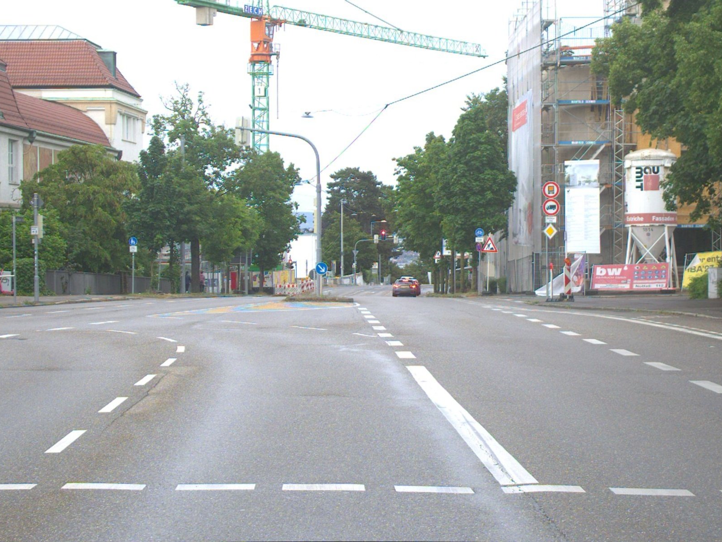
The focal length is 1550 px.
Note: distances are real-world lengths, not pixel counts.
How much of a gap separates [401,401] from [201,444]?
4.21 meters

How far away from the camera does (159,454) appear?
11549mm

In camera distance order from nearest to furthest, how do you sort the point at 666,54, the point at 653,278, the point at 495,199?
the point at 666,54, the point at 653,278, the point at 495,199

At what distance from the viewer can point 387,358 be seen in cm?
2248

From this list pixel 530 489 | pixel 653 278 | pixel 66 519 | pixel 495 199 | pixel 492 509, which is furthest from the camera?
pixel 495 199

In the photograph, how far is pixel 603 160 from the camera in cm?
7190

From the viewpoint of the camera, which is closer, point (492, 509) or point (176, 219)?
point (492, 509)

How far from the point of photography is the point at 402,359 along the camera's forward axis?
22.0 meters

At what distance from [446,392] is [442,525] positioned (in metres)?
8.19

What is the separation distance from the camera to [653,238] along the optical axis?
234ft

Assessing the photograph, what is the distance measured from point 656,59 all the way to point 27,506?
1811 inches

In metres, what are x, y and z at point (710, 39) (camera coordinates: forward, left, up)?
(40.25, -9.08, 5.95)

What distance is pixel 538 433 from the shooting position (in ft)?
43.1

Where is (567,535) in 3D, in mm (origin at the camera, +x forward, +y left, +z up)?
(8522, -1138, -1445)

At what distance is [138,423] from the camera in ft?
44.8

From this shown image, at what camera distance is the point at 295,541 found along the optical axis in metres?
8.03

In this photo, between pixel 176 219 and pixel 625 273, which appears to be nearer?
pixel 625 273

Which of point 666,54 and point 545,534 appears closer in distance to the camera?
point 545,534

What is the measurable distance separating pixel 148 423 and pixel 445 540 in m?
5.92

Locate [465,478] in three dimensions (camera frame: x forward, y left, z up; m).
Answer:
(10.56, -0.71, -1.40)

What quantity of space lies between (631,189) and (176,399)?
6259cm

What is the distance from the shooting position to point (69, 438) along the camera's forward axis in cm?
1259

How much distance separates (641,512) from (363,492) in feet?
5.72
